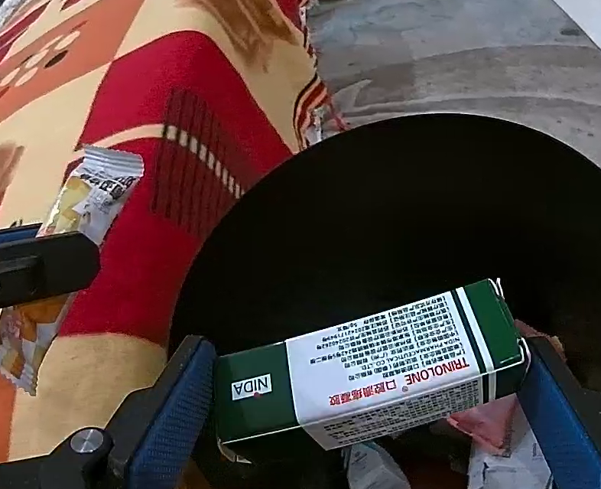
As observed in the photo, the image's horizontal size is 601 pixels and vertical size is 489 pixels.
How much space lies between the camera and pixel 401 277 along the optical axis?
30.4 centimetres

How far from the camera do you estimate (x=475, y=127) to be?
0.211m

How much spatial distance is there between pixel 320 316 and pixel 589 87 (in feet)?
2.760

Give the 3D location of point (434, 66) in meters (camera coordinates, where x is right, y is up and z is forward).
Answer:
(0.298, 0.404, 0.985)

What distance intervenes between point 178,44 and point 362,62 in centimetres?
81.8

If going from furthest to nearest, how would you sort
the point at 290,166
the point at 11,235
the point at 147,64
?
the point at 147,64 → the point at 290,166 → the point at 11,235

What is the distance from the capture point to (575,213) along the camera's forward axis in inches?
7.50

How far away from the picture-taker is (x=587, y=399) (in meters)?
0.079

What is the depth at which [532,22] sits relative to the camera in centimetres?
96.7

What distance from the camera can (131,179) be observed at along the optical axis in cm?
15.7

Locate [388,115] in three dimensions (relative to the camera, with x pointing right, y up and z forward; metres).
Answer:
(0.179, 0.268, 0.942)

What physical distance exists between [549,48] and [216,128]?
2.987 feet

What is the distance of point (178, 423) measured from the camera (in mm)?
94

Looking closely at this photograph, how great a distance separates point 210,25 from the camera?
385mm

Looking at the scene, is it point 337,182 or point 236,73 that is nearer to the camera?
point 337,182

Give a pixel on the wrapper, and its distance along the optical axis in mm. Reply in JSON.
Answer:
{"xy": [88, 199], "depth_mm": 148}

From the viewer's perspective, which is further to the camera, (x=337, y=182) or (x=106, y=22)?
(x=106, y=22)

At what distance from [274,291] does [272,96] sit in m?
0.289
